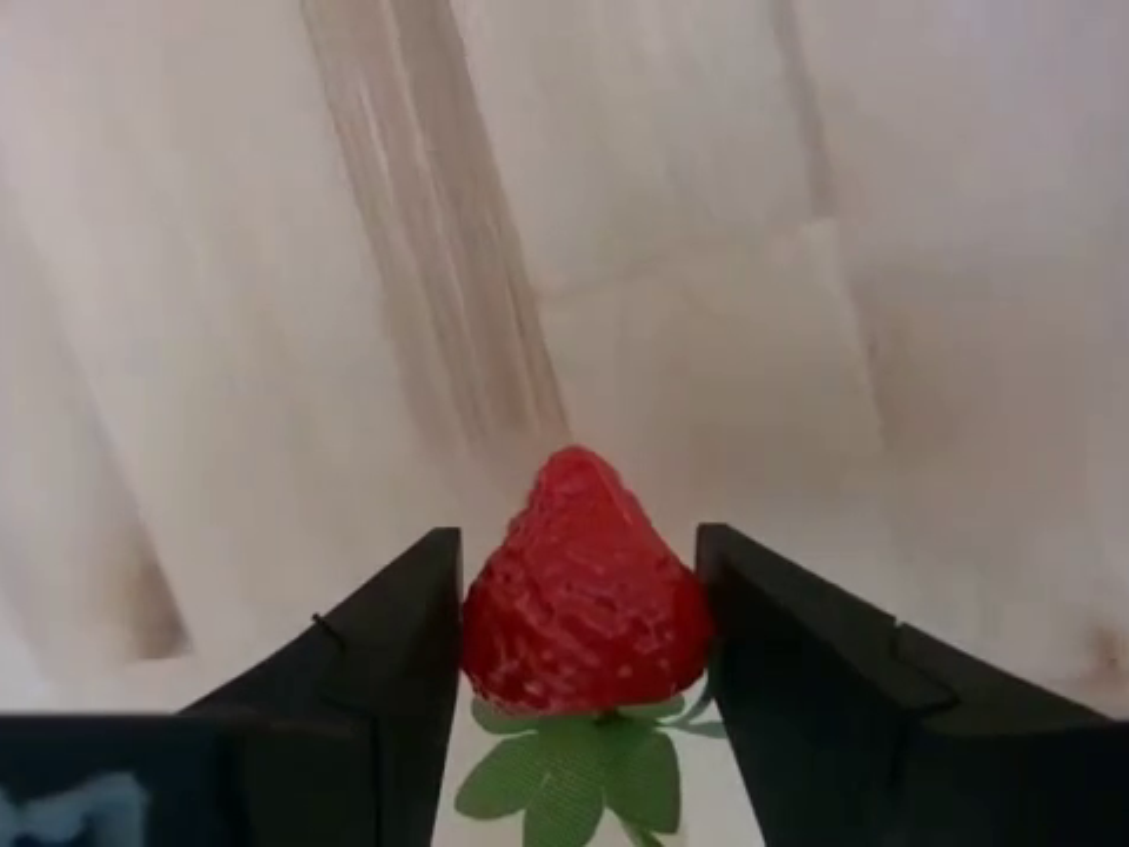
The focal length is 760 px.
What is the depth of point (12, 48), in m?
0.136
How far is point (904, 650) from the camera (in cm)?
6.8
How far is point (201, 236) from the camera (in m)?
0.136
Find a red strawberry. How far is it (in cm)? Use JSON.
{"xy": [586, 610], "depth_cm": 8.9}
